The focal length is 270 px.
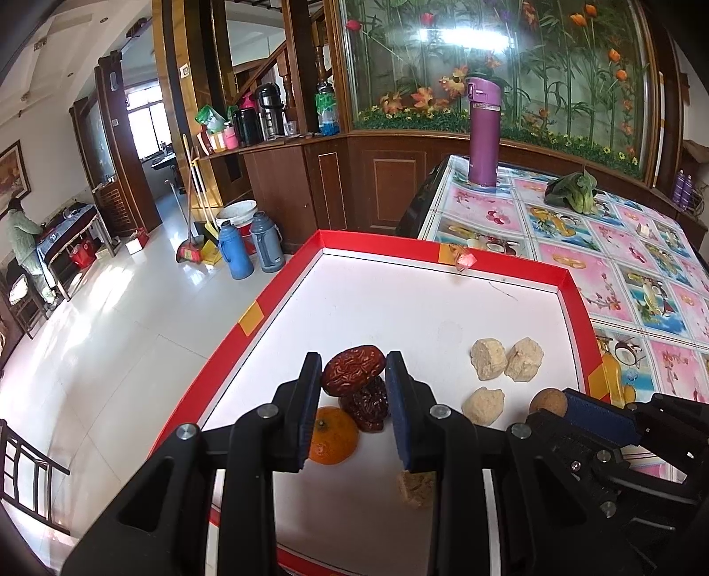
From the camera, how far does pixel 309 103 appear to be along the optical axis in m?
1.21

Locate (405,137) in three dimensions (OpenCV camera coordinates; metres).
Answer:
(0.262, -0.755, 1.162)

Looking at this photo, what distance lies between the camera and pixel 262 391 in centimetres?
17.1

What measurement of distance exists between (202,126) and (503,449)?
197.1 centimetres

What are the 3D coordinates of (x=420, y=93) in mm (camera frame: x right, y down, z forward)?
(331, -955, 1028)

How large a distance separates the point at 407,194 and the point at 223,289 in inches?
46.87

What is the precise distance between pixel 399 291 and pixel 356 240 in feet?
0.24

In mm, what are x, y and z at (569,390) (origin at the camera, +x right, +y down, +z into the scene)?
(114, 52, 102)

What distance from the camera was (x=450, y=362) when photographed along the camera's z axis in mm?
175

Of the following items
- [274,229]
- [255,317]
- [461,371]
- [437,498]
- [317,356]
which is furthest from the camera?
[274,229]

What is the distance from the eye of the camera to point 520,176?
51.0 cm

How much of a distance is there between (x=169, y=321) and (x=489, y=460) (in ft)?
5.62

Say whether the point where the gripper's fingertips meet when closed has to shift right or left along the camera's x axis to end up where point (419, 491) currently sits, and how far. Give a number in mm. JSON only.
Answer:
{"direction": "right", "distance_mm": 32}

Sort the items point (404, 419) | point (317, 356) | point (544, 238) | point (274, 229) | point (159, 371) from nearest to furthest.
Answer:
point (404, 419) < point (317, 356) < point (544, 238) < point (159, 371) < point (274, 229)

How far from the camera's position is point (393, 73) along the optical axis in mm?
1032

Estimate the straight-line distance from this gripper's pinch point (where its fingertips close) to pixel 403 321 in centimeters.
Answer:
8.9

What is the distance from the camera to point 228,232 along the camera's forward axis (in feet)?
4.62

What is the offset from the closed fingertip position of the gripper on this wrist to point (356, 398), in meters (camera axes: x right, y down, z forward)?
(0.003, 0.021, 0.006)

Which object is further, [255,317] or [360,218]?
[360,218]

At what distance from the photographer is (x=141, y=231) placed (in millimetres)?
2353

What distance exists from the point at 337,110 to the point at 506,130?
86.8 cm

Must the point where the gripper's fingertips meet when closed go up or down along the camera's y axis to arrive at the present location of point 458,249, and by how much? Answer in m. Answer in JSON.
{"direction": "up", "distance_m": 0.073}

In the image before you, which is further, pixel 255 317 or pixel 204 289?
pixel 204 289

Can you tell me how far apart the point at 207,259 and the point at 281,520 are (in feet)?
6.64

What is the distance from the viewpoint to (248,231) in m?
1.59

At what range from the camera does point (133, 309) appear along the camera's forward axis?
1.48 metres

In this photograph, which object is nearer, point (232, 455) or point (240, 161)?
point (232, 455)
